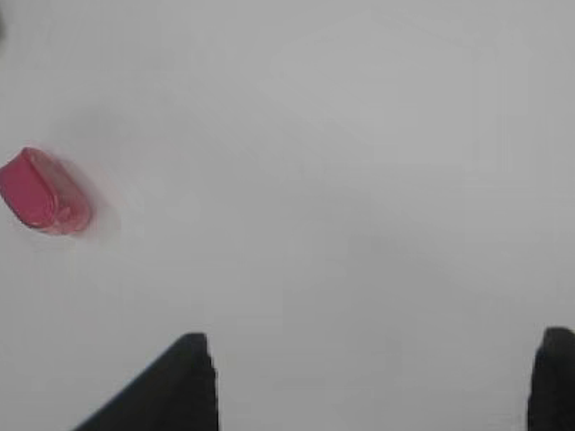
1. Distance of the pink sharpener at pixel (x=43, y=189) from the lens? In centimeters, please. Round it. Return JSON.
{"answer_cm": 29}
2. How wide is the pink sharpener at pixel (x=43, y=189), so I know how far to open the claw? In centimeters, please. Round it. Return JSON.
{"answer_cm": 4}
